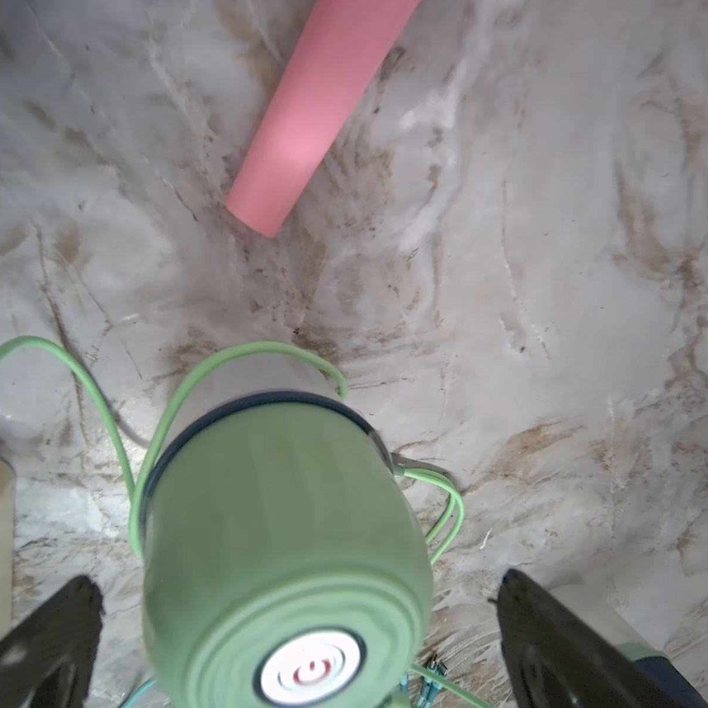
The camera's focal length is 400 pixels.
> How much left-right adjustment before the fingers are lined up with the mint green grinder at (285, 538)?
0.003 m left
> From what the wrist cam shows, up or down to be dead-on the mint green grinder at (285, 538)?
up
